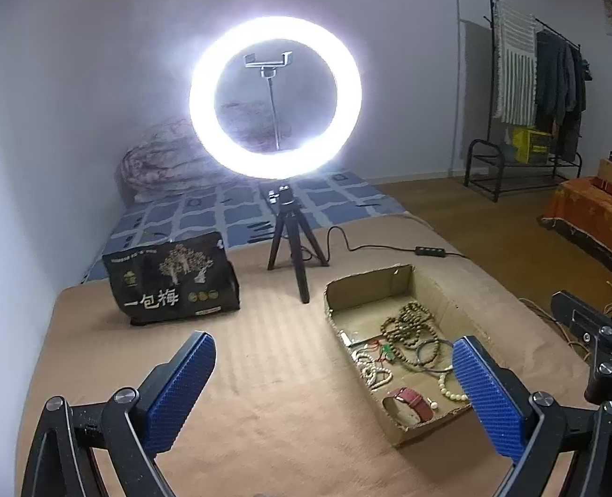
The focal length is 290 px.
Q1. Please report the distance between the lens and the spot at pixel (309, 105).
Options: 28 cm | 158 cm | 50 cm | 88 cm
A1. 158 cm

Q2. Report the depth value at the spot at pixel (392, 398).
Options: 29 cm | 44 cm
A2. 29 cm

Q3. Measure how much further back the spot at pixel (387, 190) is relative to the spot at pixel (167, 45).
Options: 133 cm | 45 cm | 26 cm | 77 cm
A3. 77 cm

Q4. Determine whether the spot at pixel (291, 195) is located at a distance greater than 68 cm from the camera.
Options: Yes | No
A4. No

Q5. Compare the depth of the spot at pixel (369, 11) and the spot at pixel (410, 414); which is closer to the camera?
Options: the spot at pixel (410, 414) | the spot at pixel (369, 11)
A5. the spot at pixel (410, 414)

